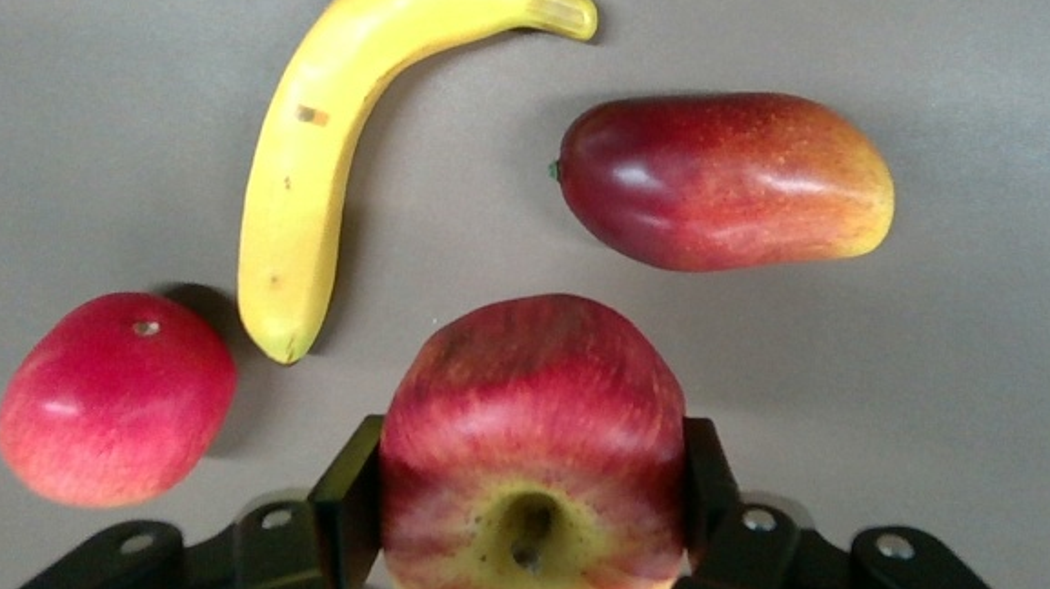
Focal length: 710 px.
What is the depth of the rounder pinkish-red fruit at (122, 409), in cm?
25.9
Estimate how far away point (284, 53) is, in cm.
29.0
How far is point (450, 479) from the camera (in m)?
0.131
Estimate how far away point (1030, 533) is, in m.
0.307
